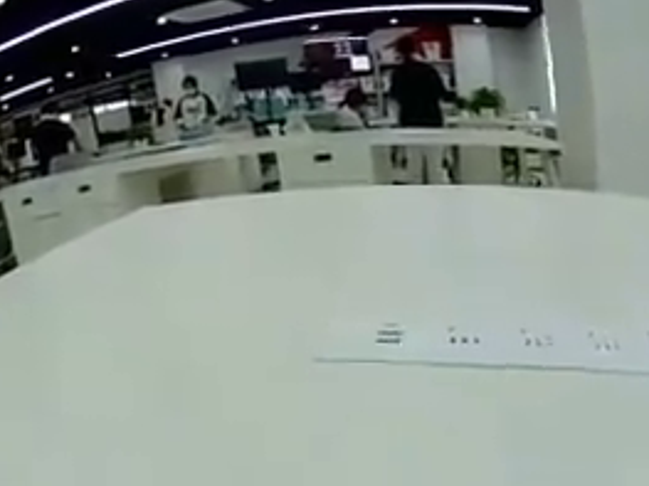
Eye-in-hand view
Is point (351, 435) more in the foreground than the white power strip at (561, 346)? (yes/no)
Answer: Yes
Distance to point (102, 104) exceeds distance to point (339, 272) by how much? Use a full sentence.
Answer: Relative to point (339, 272), point (102, 104) is further back by 503.2 cm.
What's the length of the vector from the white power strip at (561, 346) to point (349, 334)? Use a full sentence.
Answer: In the real scene, the white power strip at (561, 346) and point (349, 334) are separated by 12.2 cm, point to point.
